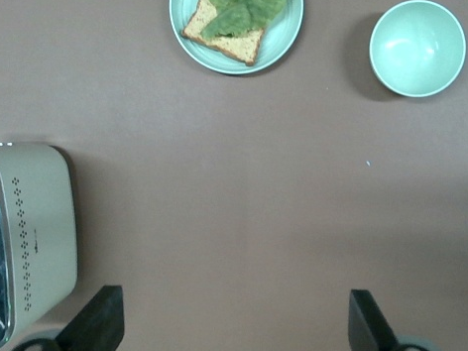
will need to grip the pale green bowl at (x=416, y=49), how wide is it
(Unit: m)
About 0.136 meters across.
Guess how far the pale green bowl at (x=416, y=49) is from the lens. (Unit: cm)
Roughly 57.9 centimeters.
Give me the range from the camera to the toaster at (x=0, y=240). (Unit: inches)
I'd estimate 17.5 inches.
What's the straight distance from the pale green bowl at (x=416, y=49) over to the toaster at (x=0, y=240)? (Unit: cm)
Straight line: 61.5 centimeters.
